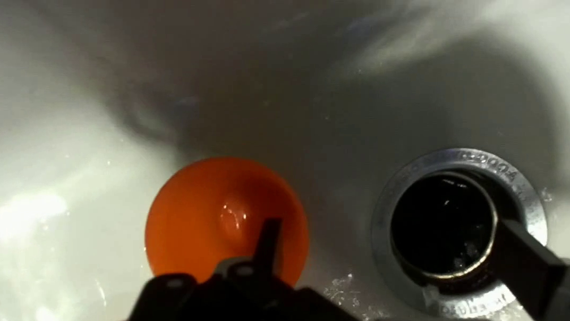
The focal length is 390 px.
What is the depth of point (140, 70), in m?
0.262
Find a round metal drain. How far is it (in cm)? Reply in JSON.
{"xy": [481, 302], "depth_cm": 25.9}
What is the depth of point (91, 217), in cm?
27.0
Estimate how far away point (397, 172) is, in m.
0.261
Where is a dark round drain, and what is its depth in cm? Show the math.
Pixel: (443, 224)
Opposite edges: (423, 274), (464, 175)
Size in the image = sqrt((464 - 423)**2 + (274 - 175)**2) = 107 px
True size ~ 7.2 cm
Distance = focal length * true size / size in the image = 390 * 7.2 / 107 = 26.2 cm
